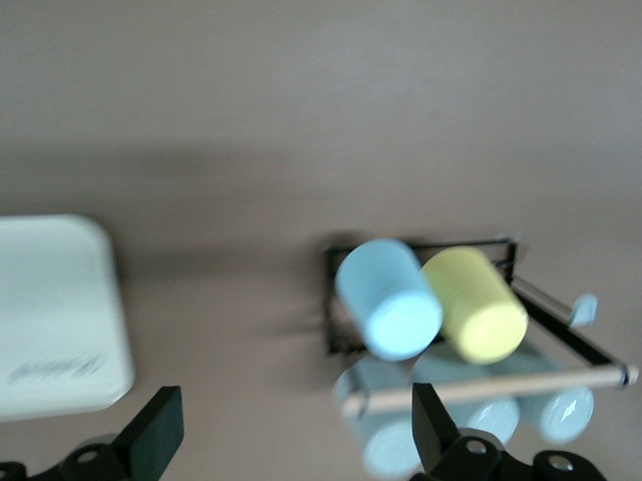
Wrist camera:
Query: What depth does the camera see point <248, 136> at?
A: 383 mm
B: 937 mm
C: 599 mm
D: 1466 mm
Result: A
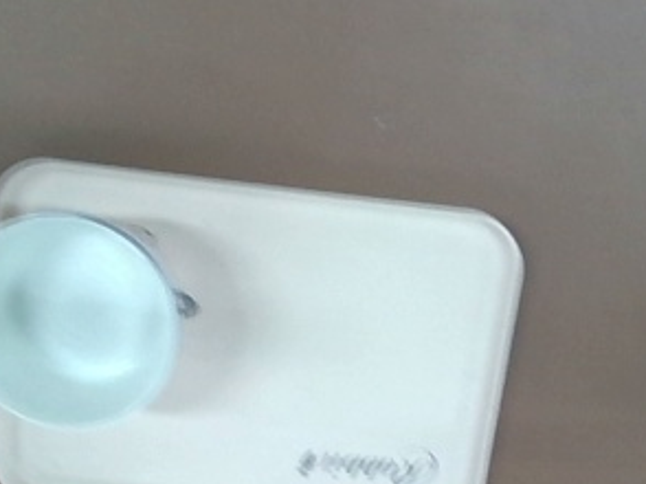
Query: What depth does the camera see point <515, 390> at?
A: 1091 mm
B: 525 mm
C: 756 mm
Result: B
